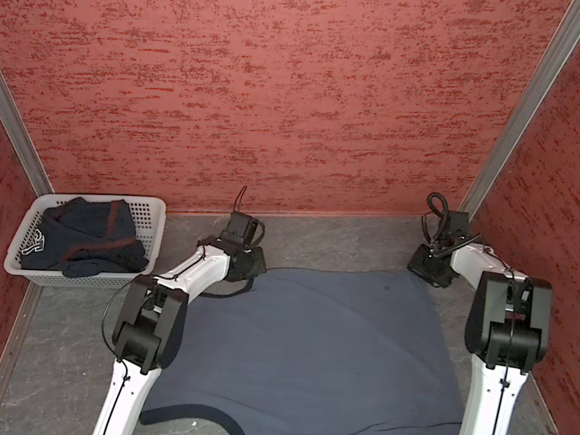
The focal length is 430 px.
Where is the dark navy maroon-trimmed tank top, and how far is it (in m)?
(78, 236), 1.070 m
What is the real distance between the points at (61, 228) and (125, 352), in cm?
53.2
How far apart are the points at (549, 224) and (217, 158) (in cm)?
78.6
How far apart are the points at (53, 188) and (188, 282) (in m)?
0.715
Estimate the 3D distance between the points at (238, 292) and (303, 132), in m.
0.427
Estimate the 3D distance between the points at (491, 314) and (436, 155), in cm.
62.1
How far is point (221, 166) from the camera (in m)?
1.132
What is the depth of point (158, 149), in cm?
110.0
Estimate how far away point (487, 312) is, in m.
0.625
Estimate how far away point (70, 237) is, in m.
1.061
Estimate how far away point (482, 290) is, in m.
0.652
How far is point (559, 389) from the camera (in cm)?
91.1
